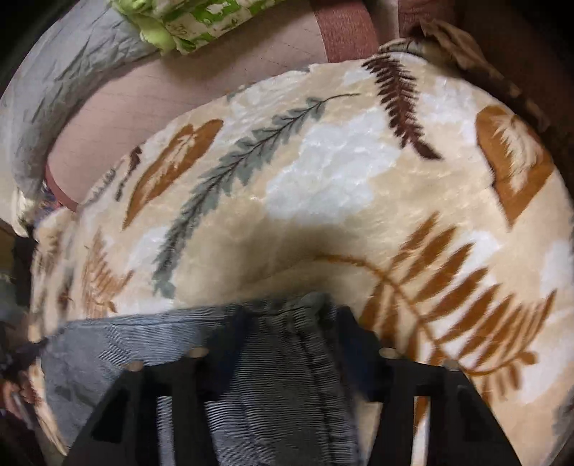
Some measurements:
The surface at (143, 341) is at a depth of 14.1 centimeters.
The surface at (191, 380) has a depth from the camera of 6.0 centimeters.
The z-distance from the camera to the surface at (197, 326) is 13.6 centimeters.
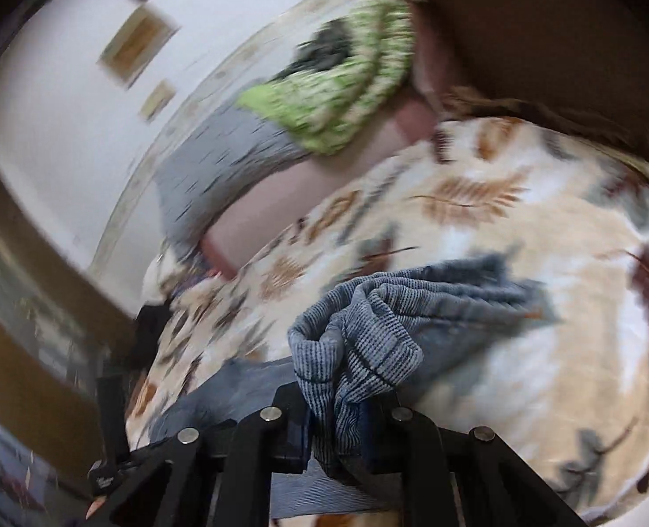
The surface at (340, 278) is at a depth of 40.3 centimeters.
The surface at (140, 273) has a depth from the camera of 121.8 centimeters.
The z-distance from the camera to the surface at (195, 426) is 31.1 centimeters.
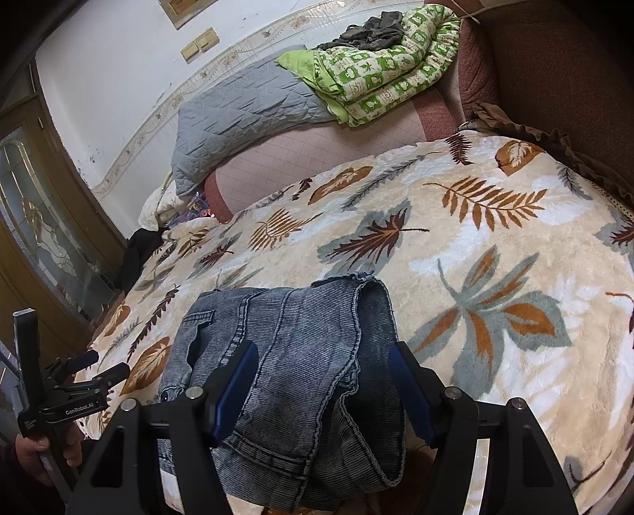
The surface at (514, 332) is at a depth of 14.0 centimeters.
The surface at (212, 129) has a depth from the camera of 57.8 centimeters.
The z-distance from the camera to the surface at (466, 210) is 26.5 centimeters.
